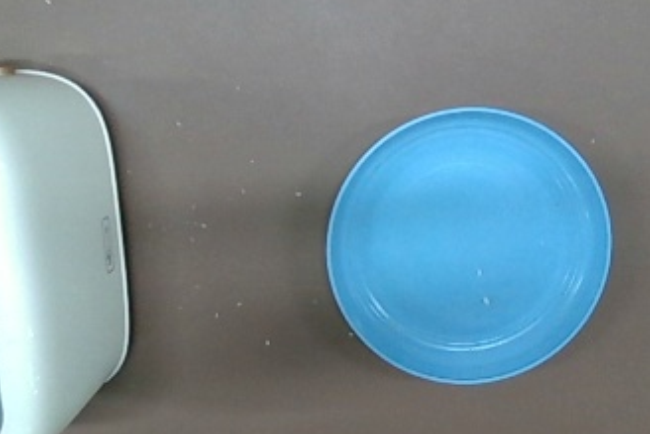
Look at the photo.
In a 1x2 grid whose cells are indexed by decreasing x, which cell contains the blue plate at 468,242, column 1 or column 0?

column 0

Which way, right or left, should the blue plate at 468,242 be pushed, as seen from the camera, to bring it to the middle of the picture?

left

